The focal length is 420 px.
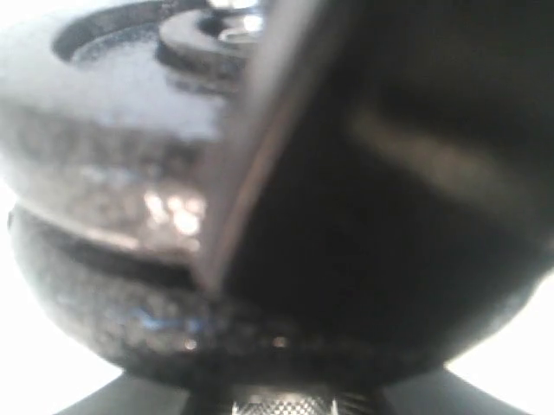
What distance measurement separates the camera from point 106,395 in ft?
0.209

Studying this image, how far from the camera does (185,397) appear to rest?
0.064 meters

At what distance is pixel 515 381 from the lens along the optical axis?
20.9 centimetres

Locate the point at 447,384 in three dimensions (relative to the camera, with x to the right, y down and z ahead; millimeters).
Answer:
(26, 30, 66)

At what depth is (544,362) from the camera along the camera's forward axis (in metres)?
0.214

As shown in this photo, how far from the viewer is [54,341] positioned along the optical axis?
16.7 centimetres

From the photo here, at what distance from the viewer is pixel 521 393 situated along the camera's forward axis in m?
0.210

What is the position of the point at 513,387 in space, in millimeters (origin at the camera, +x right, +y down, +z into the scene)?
(116, 97, 209)

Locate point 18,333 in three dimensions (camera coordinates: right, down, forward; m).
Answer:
(-0.099, 0.056, 0.167)

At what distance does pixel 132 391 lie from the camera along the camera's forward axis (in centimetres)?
6.5

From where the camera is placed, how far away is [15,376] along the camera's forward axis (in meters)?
0.165

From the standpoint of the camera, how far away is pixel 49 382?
16.7 cm
